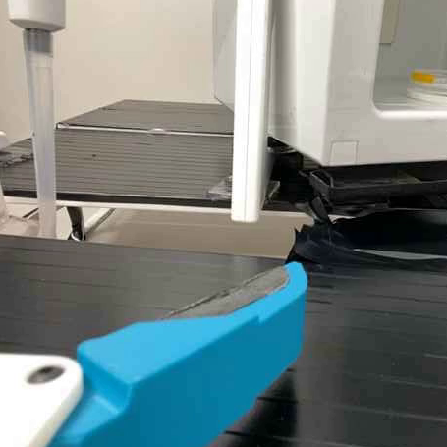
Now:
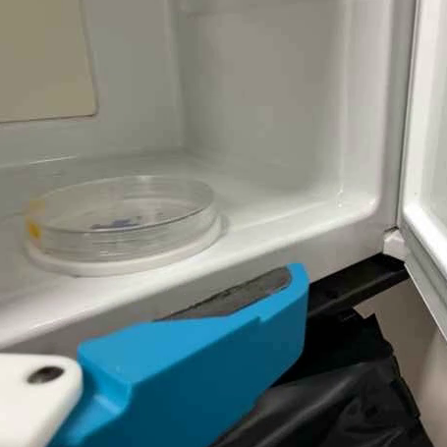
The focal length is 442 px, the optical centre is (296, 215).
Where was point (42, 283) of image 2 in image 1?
[435, 105]
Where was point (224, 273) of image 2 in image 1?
out of view
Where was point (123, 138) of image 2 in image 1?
[408, 63]
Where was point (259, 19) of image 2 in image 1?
out of view
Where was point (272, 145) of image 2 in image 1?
out of view
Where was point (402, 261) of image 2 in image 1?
out of view
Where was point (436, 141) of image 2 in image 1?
out of view
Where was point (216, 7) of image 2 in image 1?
out of view
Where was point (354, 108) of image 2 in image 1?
out of view
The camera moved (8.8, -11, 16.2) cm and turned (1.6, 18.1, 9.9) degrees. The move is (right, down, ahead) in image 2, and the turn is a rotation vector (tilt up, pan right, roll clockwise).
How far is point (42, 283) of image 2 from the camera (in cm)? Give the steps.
Match in image 1: (435, 105)
Lens distortion: small
Corrected for the turn = (435, 105) rotated by (-1.6, -18.1, -9.9) degrees = (273, 113)
Shift in x = 273 - 42 = 231 px
Pixels from centre = 273 - 296 = -23 px
Depth = (focal length * move right - pixels from centre * move ahead) / shift = (442 * 8.8 - (-23) * 16.2) / 231 = (3889.6 - (-372.6)) / 231 = 4262.2 / 231 = 18.5 cm
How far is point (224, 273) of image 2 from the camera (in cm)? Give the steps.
Match in image 1: out of view, so can't triangulate
Estimated depth ~ 21.3 cm
